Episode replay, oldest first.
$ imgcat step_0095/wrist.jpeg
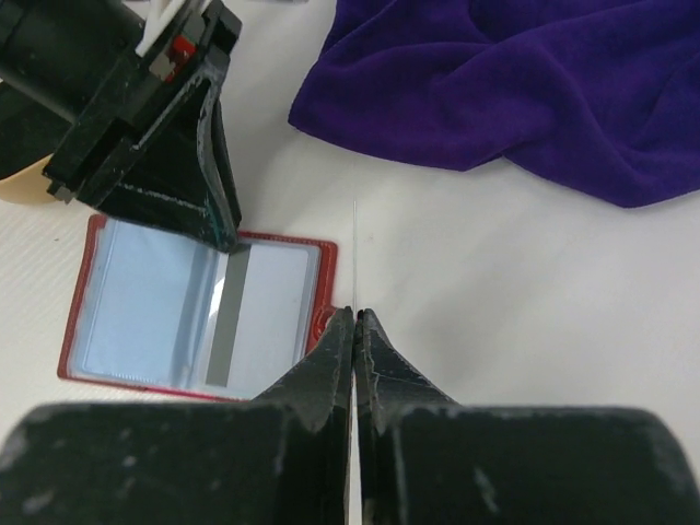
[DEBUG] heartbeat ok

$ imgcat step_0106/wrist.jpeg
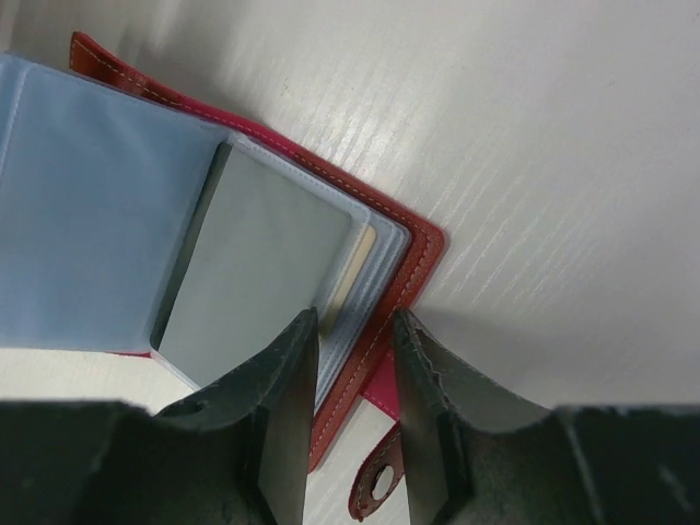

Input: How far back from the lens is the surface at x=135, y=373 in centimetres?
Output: 20.6 cm
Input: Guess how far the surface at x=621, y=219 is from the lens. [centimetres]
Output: 12.3 cm
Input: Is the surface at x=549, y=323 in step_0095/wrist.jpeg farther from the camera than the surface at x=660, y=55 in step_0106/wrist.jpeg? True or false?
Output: true
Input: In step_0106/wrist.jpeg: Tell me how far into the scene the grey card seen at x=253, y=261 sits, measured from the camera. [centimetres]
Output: 16.0 cm
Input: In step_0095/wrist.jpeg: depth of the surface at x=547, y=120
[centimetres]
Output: 27.6 cm
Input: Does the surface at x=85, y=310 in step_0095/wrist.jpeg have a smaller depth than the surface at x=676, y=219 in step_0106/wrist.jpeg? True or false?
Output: false
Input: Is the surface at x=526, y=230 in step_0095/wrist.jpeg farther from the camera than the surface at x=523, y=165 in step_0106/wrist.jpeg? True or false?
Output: true
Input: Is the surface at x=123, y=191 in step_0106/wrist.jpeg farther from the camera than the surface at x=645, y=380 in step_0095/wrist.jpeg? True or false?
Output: false
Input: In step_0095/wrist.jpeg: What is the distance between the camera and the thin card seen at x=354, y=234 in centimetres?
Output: 29.7 cm
